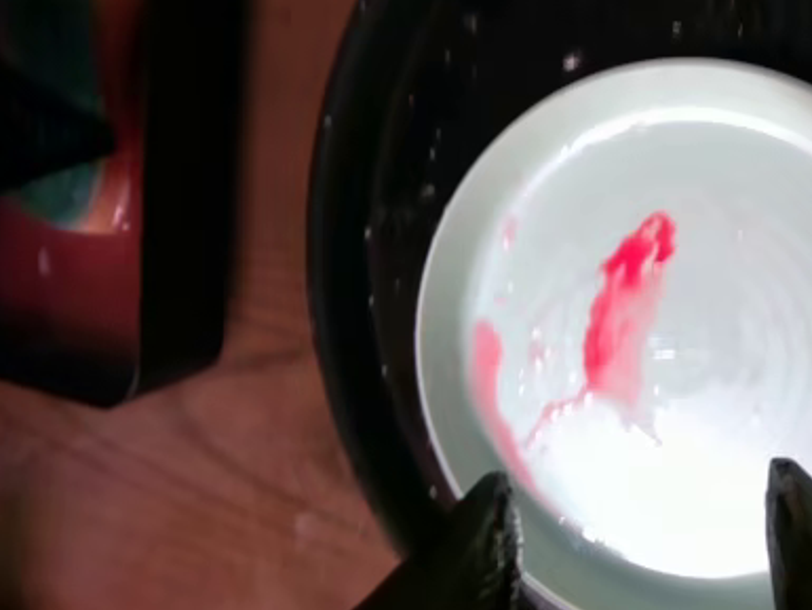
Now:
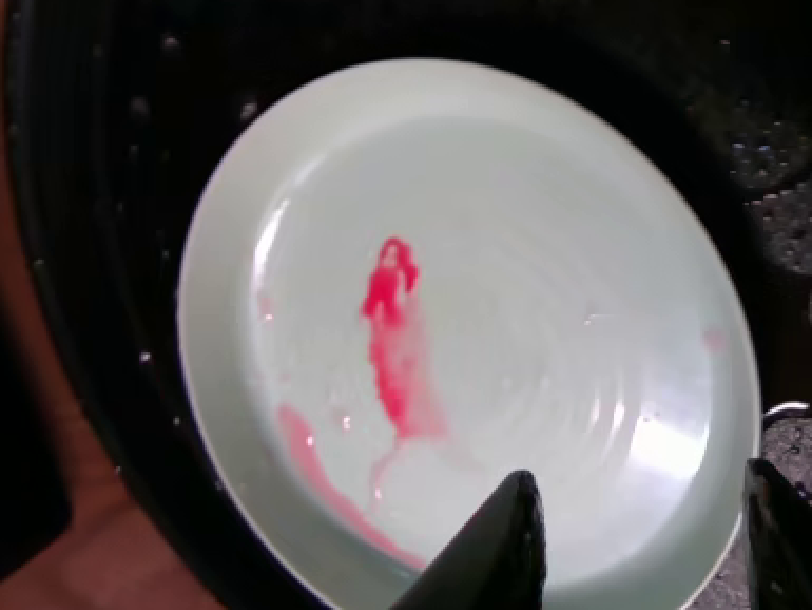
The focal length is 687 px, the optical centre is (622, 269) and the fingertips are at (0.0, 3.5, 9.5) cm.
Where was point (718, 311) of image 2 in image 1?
out of view
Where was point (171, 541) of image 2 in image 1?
[332, 403]
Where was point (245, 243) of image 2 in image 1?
[520, 173]
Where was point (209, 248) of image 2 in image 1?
[493, 168]
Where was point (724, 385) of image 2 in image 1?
out of view
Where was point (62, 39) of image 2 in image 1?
out of view
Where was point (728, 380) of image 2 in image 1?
out of view
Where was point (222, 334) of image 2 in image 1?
[465, 244]
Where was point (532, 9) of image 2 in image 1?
out of view
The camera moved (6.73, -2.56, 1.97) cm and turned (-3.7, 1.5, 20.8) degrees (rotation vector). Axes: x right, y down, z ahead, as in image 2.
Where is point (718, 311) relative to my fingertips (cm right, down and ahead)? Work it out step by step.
Same point in image 1: out of view, so can't triangulate
Estimated depth ≈ 18.0 cm
Right of the camera = (x − centre x) × depth ÷ focal length = (718 − 622) × 18.0 ÷ 687 = 2.5 cm
Down from the camera = (y − centre y) × depth ÷ focal length = (311 − 269) × 18.0 ÷ 687 = 1.1 cm
Offset = (right, down, depth) − fingertips = (2.5, 1.1, 18.0) − (0.0, 3.5, 9.5) = (2.5, -2.4, 8.5) cm
Would the fingertips close on that exact spot? no
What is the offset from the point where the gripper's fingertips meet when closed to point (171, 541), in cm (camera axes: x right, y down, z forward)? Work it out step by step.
Same point in image 1: (332, 403)
Lens distortion: small
Corrected for the turn = (332, 403) rotated by (3.7, -1.5, -20.8) degrees = (374, 456)
Shift in x = 374 − 171 = 203 px
Pixels from centre = 374 − 622 = -248 px
Depth = (focal length × move right − pixels from centre × move ahead) ÷ shift = (687 × 6.73 − (-248) × 1.97) ÷ 203 = (4623.51 − (-488.56)) ÷ 203 = 5112.07 ÷ 203 = 25.2 cm
Right of the camera ≈ -16.7 cm
Down from the camera ≈ 10.1 cm
Offset = (right, down, depth) − fingertips = (-16.7, 10.1, 25.2) − (0.0, 3.5, 9.5) = (-16.7, 6.6, 15.7) cm
Would the fingertips close on that exact spot? no
